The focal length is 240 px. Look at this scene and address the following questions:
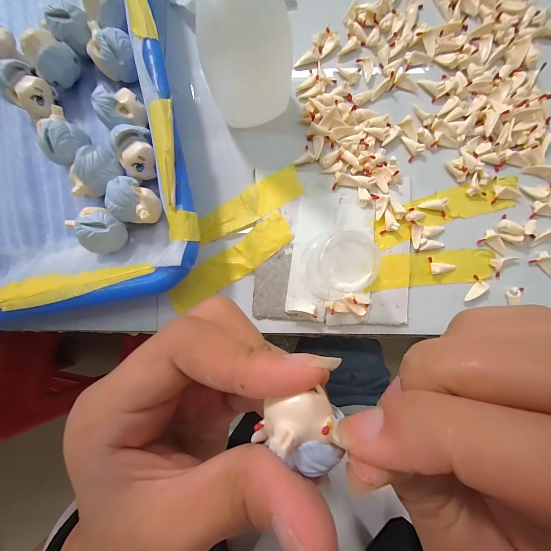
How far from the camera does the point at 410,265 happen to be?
0.477ft

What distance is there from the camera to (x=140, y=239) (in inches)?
5.78

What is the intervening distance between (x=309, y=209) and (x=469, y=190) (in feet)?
0.322

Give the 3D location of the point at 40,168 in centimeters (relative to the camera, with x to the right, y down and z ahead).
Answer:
(-14.5, -6.6, 14.9)

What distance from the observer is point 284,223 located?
0.146 meters

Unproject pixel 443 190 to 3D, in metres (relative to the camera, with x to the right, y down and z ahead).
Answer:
(0.103, -0.053, 0.150)

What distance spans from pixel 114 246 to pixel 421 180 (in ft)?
0.612

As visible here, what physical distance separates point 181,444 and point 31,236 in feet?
0.496

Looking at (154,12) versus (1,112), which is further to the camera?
(1,112)

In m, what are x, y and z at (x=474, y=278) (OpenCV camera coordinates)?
(0.119, 0.002, 0.145)

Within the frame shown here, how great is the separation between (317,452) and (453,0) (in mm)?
254

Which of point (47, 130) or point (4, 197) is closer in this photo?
point (47, 130)

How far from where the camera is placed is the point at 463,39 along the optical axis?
14.8 centimetres

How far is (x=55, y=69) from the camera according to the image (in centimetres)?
13.7

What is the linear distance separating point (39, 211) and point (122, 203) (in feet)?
0.218

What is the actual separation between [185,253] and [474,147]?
179 millimetres

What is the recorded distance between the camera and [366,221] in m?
0.144

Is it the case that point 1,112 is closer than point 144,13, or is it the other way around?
point 144,13

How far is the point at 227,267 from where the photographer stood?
0.490ft

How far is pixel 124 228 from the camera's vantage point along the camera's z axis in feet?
0.452

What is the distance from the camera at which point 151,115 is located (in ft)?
0.408
